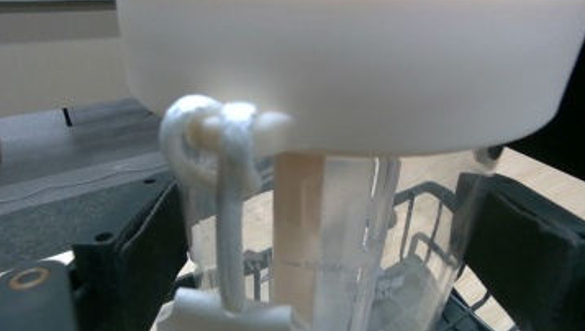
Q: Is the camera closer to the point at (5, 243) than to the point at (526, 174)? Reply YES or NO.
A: NO
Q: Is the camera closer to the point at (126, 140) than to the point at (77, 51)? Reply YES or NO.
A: NO
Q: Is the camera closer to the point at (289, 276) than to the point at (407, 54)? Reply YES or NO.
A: NO
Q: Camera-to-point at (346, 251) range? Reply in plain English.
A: 0.066 meters or so.
